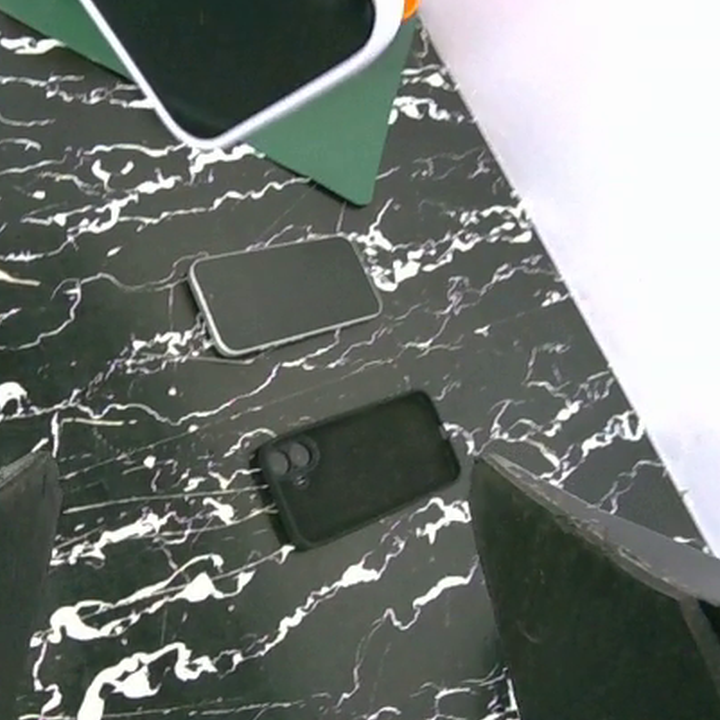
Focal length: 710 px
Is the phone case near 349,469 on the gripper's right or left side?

right

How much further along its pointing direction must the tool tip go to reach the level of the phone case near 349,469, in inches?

7.1 in

